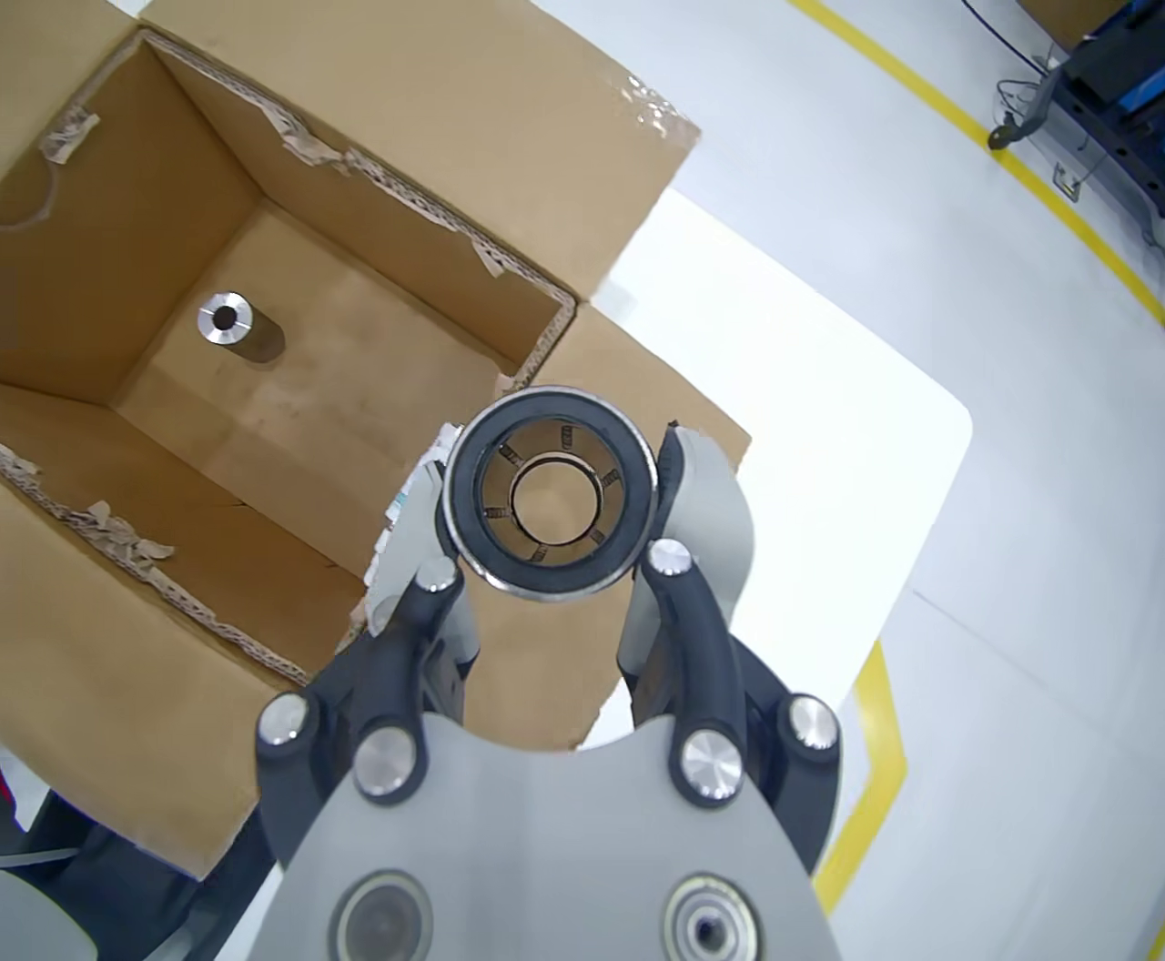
### Set the gripper width for the cylinder at (228, 321): how wide is it? Roughly is fine.
Around 0.03 m, I'd say.

### how far away is the cylinder at (228, 321) from the camera in this shot
Roughly is fine.
I'd estimate 0.31 m.

